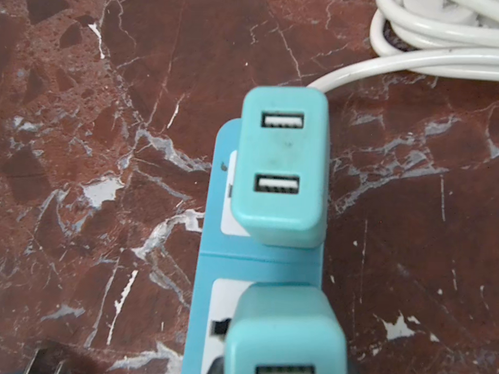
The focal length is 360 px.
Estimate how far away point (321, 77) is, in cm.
18.3
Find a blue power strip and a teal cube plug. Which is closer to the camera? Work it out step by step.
Blue power strip: at (238, 262), depth ≈ 13.9 cm
Teal cube plug: at (280, 180), depth ≈ 9.9 cm
Comparison: 9.9 < 13.9
Closer: teal cube plug
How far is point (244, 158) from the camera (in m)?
0.101
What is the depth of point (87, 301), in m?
0.172
